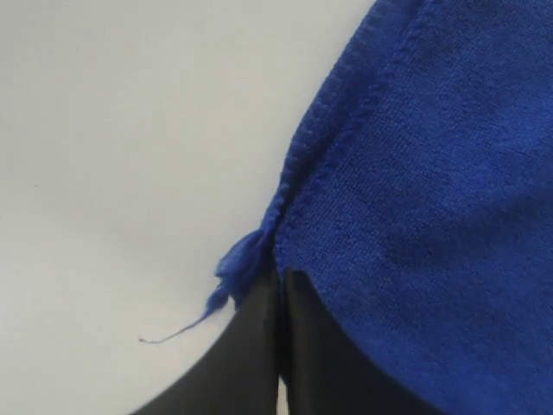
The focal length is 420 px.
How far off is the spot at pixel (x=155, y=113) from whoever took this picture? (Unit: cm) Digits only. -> 16.4
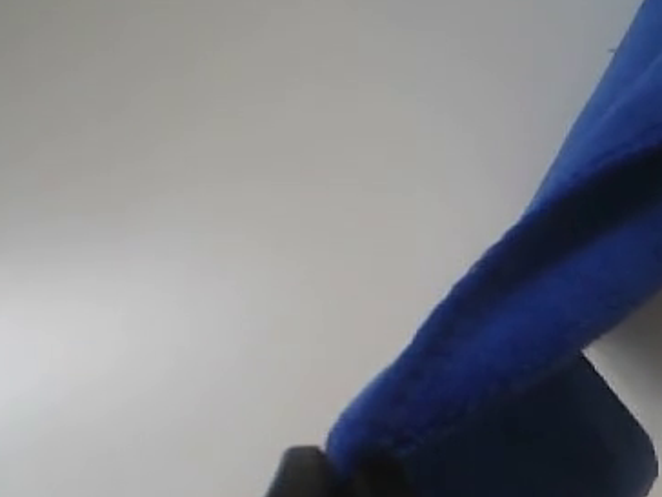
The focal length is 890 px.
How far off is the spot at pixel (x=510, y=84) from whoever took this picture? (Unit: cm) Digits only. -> 39.8
